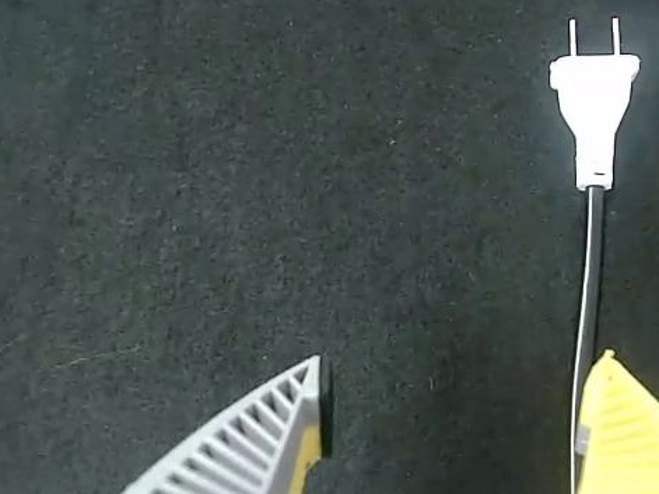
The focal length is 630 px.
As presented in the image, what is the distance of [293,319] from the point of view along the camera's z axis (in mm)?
179

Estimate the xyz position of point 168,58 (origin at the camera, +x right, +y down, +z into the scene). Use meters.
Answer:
(-0.052, -0.061, 0.213)

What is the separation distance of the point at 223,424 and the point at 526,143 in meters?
0.130

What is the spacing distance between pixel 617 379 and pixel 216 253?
11.4 cm

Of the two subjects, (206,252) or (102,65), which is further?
(102,65)

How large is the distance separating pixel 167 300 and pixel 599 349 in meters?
0.121

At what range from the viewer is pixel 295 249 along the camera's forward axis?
18.6 cm

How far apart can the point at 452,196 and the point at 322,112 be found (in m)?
0.049

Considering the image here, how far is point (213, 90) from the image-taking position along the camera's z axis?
207 mm

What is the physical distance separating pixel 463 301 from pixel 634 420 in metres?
0.069

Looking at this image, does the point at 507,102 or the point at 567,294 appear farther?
the point at 507,102

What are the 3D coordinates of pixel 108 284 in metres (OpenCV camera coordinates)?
(-0.064, 0.011, 0.189)

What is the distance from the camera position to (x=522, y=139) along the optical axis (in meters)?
0.190

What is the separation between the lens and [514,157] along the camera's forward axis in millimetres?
188

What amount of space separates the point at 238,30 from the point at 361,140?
0.058 meters

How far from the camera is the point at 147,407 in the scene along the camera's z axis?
0.175 metres

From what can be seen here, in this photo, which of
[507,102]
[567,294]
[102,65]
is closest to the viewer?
[567,294]

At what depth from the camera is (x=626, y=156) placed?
185 mm

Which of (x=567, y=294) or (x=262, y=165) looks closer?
(x=567, y=294)

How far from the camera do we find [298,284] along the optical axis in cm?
18.2

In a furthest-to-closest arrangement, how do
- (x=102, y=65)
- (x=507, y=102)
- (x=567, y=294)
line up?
1. (x=102, y=65)
2. (x=507, y=102)
3. (x=567, y=294)

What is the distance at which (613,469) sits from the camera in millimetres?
100

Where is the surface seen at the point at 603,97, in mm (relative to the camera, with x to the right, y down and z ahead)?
(80, -43, 184)
